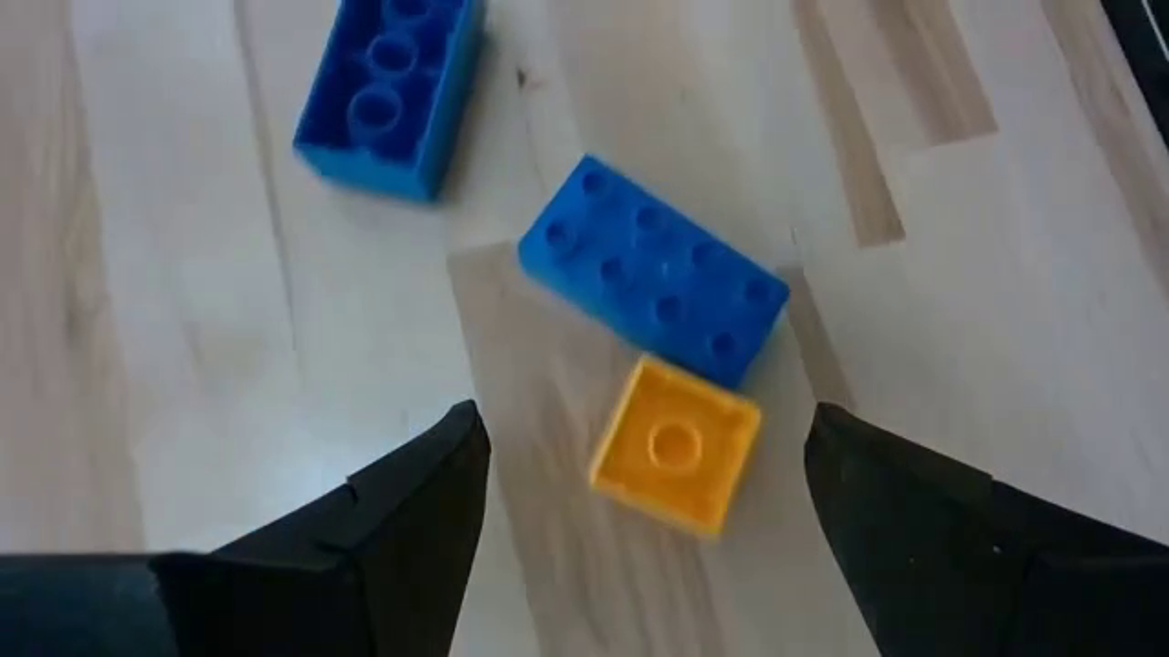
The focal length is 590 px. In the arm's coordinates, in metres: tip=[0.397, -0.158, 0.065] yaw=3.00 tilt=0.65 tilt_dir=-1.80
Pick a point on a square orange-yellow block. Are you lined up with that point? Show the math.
Square orange-yellow block: at (684, 426)
Going straight down, the gripper lands at: (625, 452)
Gap right in the picture ≈ 0.014 m
Gap up in the picture ≈ 0.006 m
Picture right, in the arm's axes = (cos(yaw), sin(yaw)) = (cos(3.00), sin(3.00)) = (-0.990, 0.141)
Picture up, in the arm's axes = (-sin(yaw), cos(yaw)) = (-0.141, -0.990)
Move = gap right × picture right + gap up × picture up = 0.014 × (-0.990, 0.141) + 0.006 × (-0.141, -0.990) = (-0.015, -0.004) m
New position = tip + move = (0.397, -0.158) + (-0.015, -0.004) = (0.382, -0.162) m
Distance to move = √((-0.015)² + (-0.004)²) = 0.016 m
Lined up (within 0.02 m)? 0.016 < 0.02, so yes
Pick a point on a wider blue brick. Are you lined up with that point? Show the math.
Wider blue brick: at (631, 261)
Going straight down, the gripper lands at: (625, 452)
Gap right in the picture ≈ 0.001 m
Gap up in the picture ≈ 0.047 m
Picture right, in the arm's axes = (cos(yaw), sin(yaw)) = (cos(3.00), sin(3.00)) = (-0.990, 0.141)
Picture up, in the arm's axes = (-sin(yaw), cos(yaw)) = (-0.141, -0.990)
Move = gap right × picture right + gap up × picture up = 0.001 × (-0.990, 0.141) + 0.047 × (-0.141, -0.990) = (-0.008, -0.046) m
New position = tip + move = (0.397, -0.158) + (-0.008, -0.046) = (0.389, -0.204) m
Distance to move = √((-0.008)² + (-0.046)²) = 0.047 m
Lined up (within 0.02 m)? 0.047 ≥ 0.02, so no
